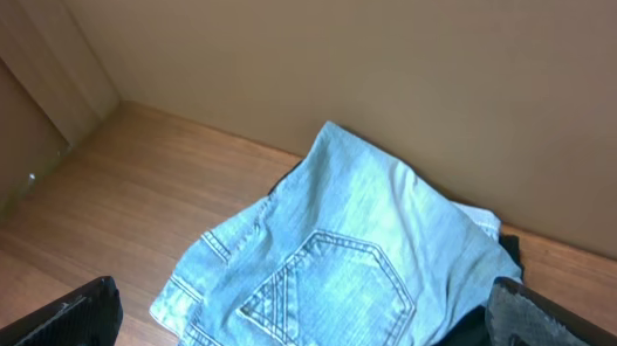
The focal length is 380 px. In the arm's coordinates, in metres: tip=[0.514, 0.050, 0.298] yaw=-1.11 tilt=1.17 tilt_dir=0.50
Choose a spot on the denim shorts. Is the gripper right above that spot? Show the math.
Denim shorts: pixel (336, 277)
Where the gripper would land: below the picture
Offset right in the picture ≈ 0.007 m
Offset up in the picture ≈ 0.114 m
Picture right, in the arm's axes = (cos(yaw), sin(yaw)) = (cos(-1.11), sin(-1.11)) = (0.445, -0.896)
Picture up, in the arm's axes = (-sin(yaw), cos(yaw)) = (0.896, 0.445)
Move = offset right × picture right + offset up × picture up = 0.007 × (0.445, -0.896) + 0.114 × (0.896, 0.445) = (0.105, 0.044) m
New position = tip + move = (0.514, 0.050) + (0.105, 0.044) = (0.619, 0.094) m
Length of the move = √(0.105² + 0.044²) = 0.114 m
Lined up (within 0.02 m)? 0.114 ≥ 0.02, so no
